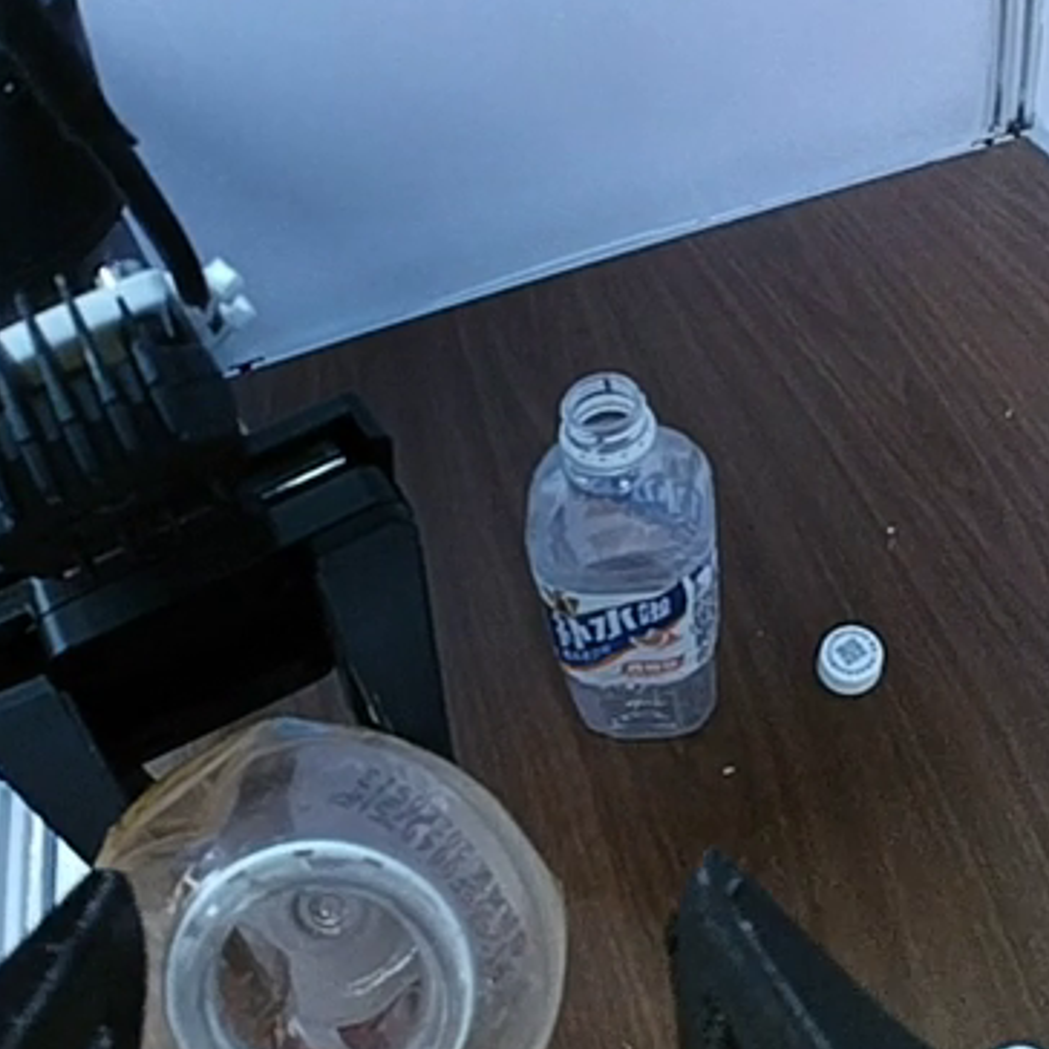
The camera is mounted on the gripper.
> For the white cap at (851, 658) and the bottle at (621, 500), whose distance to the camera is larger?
white cap
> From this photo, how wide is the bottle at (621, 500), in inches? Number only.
2.5
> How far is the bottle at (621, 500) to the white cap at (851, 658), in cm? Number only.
18.0
